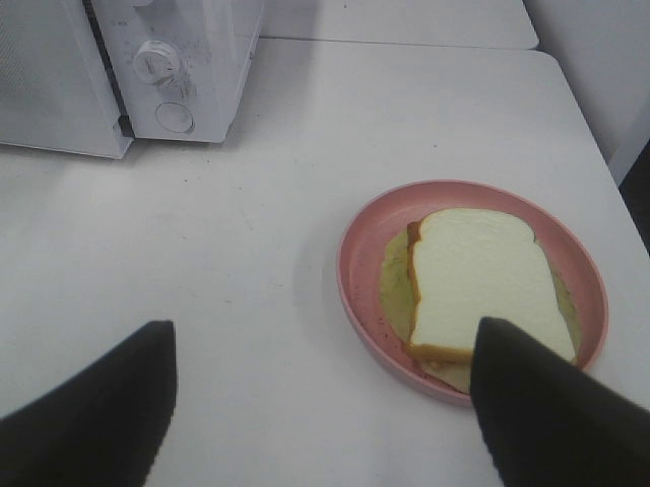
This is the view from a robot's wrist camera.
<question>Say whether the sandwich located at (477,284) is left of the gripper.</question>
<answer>Nope</answer>
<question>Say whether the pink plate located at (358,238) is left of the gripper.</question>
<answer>Nope</answer>
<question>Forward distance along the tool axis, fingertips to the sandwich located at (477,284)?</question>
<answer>Along the tool axis, the sandwich located at (477,284) sits beyond the tool tip by 9.0 inches.</answer>
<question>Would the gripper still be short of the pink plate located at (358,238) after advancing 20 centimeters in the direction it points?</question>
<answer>Yep</answer>
